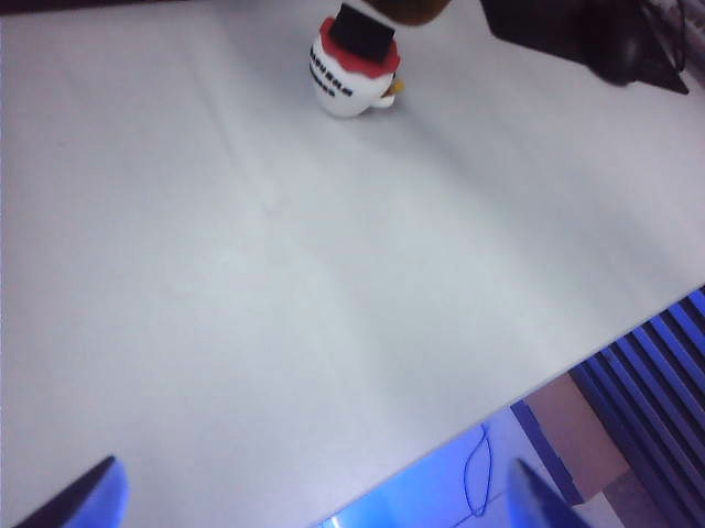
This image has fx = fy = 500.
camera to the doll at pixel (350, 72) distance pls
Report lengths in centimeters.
About 29.1 centimeters

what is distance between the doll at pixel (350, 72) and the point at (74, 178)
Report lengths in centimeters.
About 15.7 centimeters

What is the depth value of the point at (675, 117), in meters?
About 0.498 meters

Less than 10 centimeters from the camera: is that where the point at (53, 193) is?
No

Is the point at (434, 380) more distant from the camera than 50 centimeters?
No

